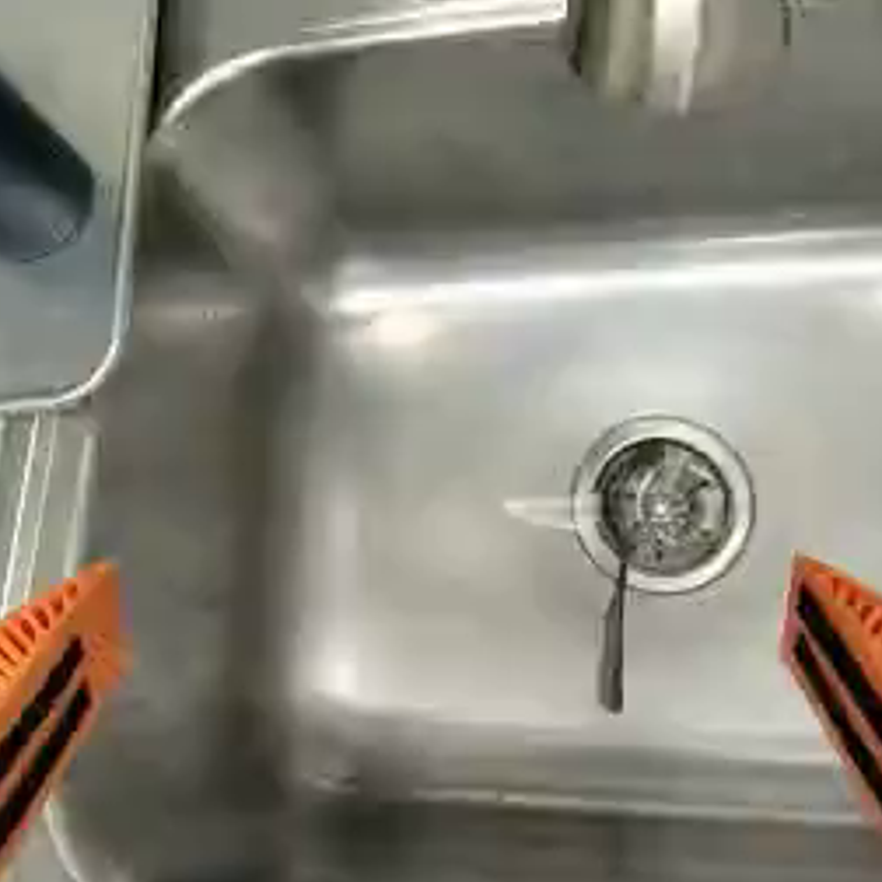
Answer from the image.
With the camera held level facing north, which way from centre lies the round drain, east or west? east
To blur out the round drain for privacy, which half of the image should I blur, left or right? right
